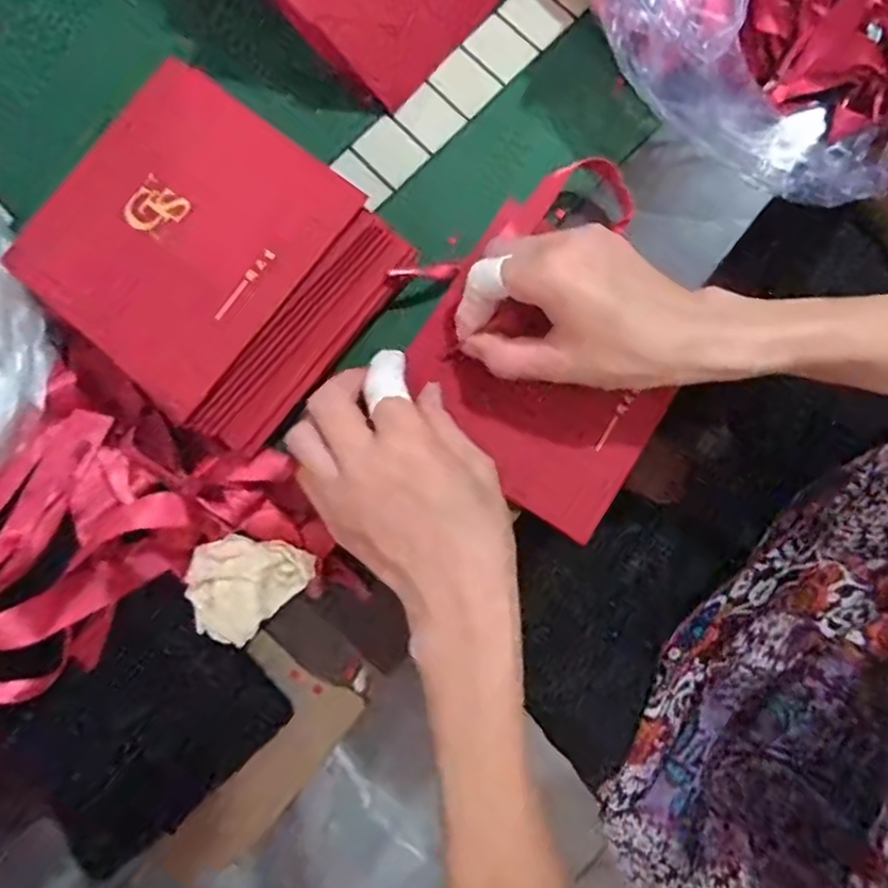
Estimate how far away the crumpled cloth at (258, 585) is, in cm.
36.8
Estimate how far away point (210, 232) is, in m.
0.342
